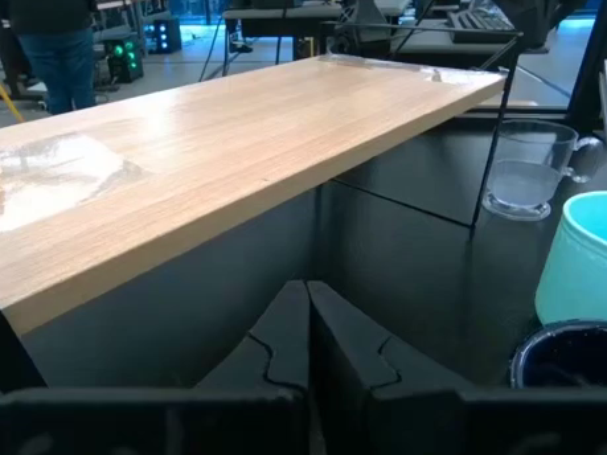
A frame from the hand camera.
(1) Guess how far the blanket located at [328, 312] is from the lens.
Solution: I'd need a view that shows the blanket, and this one doesn't.
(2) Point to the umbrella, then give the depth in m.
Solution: The camera can't see the umbrella from here.
